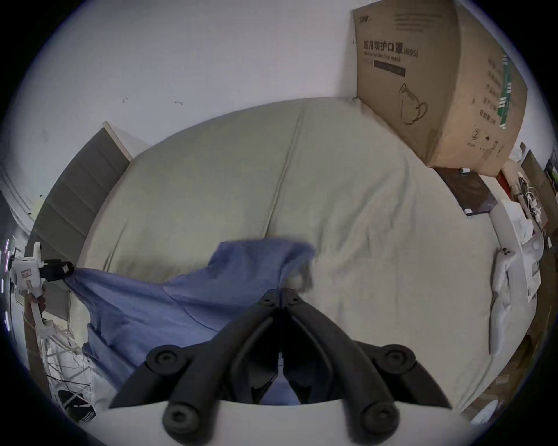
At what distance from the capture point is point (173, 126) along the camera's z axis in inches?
28.73

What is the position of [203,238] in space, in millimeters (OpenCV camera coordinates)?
(-145, 29, 297)

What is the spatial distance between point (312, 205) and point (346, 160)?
15.9 centimetres

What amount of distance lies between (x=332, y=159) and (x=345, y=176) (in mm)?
62

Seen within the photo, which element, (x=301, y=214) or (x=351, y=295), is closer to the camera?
(x=351, y=295)

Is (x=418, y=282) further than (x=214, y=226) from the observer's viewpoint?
No

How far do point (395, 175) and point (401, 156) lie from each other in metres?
0.095

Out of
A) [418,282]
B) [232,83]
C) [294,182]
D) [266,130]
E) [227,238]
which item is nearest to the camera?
[418,282]

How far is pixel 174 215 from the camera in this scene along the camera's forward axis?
35.1 cm

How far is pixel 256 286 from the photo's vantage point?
8.67 inches

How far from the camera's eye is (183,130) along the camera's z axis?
749 mm

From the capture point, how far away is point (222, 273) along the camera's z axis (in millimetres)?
246

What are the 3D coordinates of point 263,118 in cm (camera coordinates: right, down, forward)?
(-6.2, -41.3, 56.2)

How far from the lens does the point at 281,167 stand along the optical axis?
0.365m

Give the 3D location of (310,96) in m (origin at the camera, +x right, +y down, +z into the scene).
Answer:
(0.155, -0.628, 0.655)

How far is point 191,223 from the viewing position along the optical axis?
325 mm

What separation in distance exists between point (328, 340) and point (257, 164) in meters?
0.391

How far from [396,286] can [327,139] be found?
388 mm

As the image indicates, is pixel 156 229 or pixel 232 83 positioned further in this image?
pixel 232 83

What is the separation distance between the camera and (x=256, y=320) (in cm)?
7.0

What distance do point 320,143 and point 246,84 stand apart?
1.849 ft

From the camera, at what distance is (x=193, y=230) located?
313 mm

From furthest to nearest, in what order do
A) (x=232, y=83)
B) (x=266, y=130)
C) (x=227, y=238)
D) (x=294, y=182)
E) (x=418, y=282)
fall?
(x=232, y=83), (x=266, y=130), (x=294, y=182), (x=227, y=238), (x=418, y=282)
